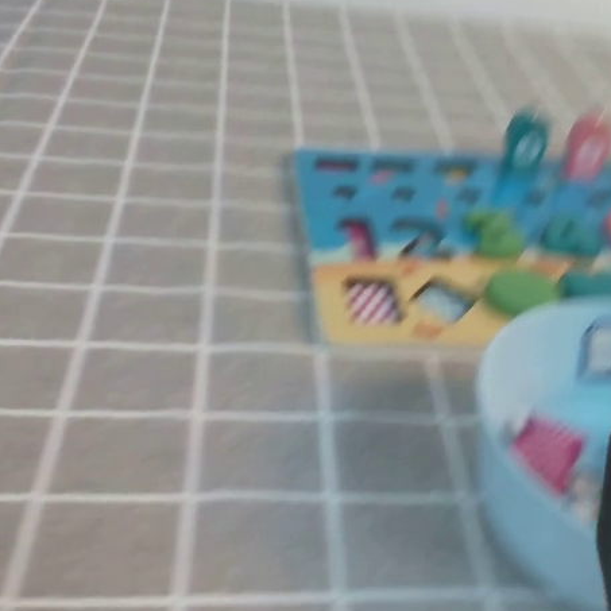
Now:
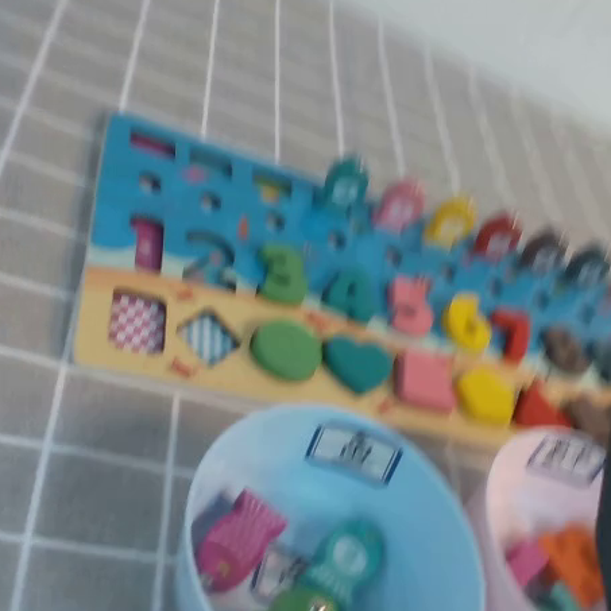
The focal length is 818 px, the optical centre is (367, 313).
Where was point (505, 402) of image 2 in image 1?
out of view
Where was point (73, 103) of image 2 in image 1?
[258, 153]
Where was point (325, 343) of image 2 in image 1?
[562, 278]
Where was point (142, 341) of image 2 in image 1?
[384, 315]
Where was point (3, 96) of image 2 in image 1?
[200, 163]
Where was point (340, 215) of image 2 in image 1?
[530, 175]
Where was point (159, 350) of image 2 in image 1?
[400, 320]
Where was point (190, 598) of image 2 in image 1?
[512, 497]
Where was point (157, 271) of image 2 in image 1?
[374, 260]
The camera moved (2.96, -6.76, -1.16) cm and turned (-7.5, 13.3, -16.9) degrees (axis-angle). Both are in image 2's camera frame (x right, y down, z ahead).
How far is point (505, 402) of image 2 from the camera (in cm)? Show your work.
In image 1: out of view, so can't triangulate
Depth by eye ≈ 44.1 cm
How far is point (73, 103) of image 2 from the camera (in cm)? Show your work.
In image 1: (258, 153)
Lens distortion: small
With the camera's turn undone = (258, 153) rotated by (7.5, -13.3, 16.9) degrees = (124, -30)
Shift in y = -30 - 103 = -133 px
Pixels from centre = -30 - 313 = -343 px
Depth = (focal length × move down - pixels from centre × move ahead) / shift = (818 × (-6.76) - (-343) × (-1.16)) / (-133) = (-5529.68 - 397.88) / (-133) = -5927.56 / (-133) = 44.6 cm
